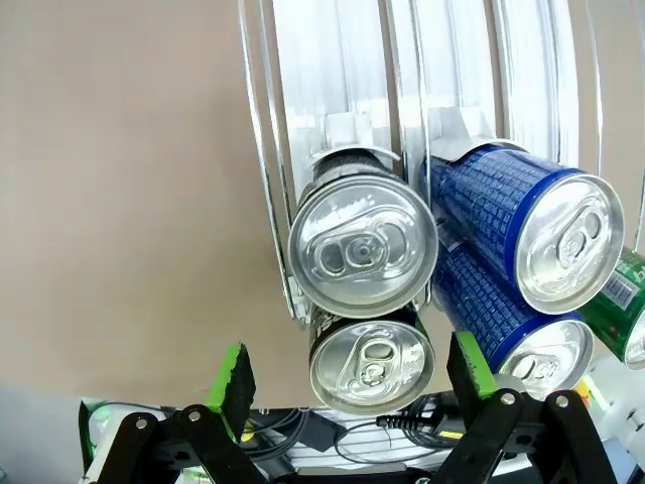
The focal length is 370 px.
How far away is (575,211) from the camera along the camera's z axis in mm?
103

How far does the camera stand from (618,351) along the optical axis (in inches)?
5.21

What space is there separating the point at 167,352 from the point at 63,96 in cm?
23.2

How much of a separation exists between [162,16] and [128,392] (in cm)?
34.0

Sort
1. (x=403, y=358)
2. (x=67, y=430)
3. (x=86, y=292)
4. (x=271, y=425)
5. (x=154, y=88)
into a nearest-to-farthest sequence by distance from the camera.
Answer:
(x=403, y=358) < (x=154, y=88) < (x=86, y=292) < (x=271, y=425) < (x=67, y=430)

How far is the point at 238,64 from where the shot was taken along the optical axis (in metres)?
0.21

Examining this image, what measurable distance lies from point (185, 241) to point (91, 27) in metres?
0.18

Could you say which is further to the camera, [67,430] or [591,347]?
[67,430]

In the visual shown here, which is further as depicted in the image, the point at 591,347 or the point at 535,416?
the point at 591,347

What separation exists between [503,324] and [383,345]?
5.0 centimetres

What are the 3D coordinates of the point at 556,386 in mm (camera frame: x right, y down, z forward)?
(104, 62, 130)

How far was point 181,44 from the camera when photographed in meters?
0.20

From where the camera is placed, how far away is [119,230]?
0.25 metres

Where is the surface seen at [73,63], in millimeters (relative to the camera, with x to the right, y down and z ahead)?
(-187, -138, 204)

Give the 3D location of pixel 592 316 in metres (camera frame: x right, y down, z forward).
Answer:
(0.146, 0.037, 0.157)

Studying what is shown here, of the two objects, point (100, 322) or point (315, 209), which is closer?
point (315, 209)

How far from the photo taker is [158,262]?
26.3cm

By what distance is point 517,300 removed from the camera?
13.6 cm

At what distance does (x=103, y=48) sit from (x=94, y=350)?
0.27 metres

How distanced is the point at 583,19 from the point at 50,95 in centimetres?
41.8

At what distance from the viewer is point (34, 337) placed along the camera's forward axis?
0.970ft

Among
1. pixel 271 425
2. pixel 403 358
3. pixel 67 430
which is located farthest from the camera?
pixel 67 430

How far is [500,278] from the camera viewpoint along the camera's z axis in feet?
0.50
